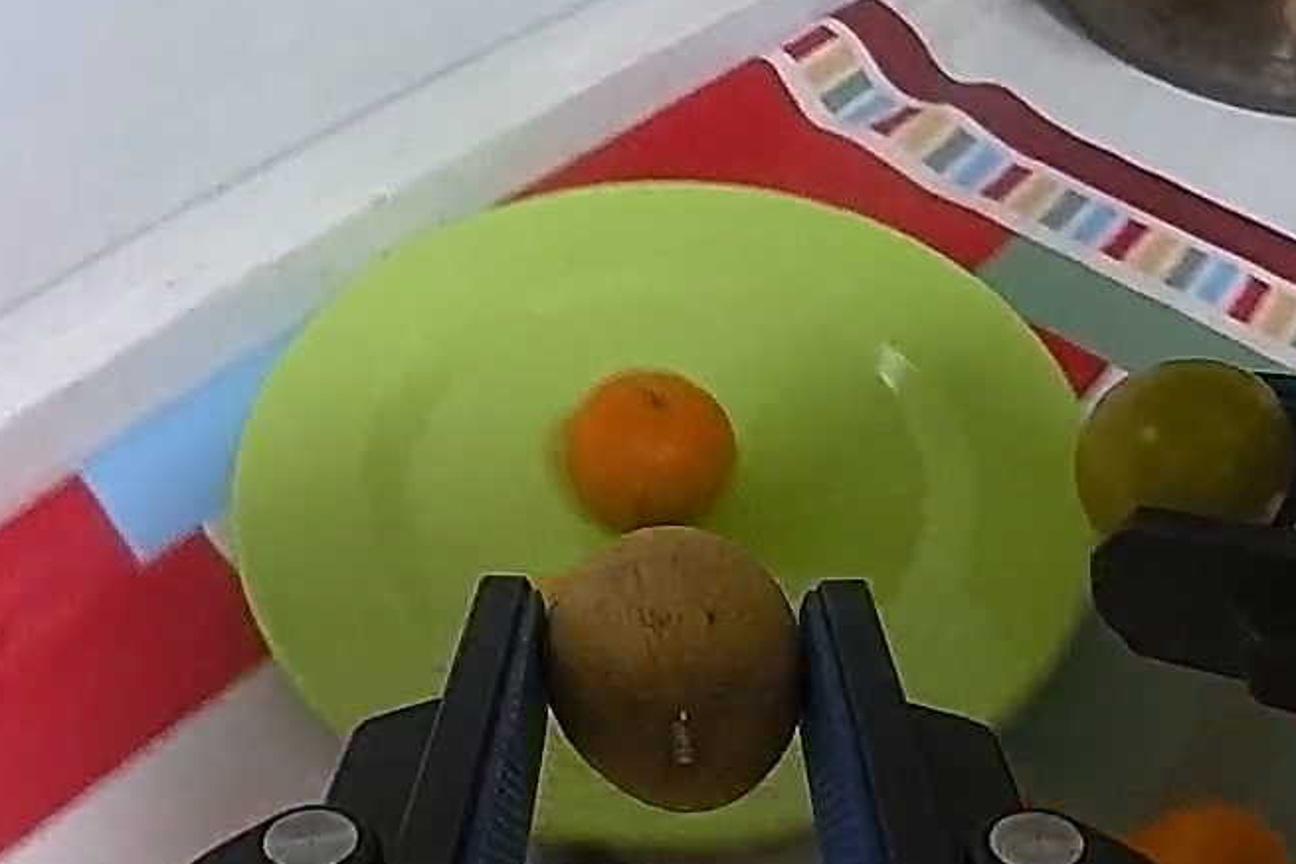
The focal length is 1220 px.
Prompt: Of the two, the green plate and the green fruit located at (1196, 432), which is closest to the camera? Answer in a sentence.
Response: Measured from the camera, the closer of the green plate and the green fruit located at (1196, 432) is the green fruit.

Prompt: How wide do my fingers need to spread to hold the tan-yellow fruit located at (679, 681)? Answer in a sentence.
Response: The real-world width of the tan-yellow fruit located at (679, 681) is close to 2.3cm.

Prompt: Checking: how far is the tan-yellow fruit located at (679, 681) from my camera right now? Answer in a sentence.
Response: In this image, the depth of the tan-yellow fruit located at (679, 681) is roughly 10.4cm.

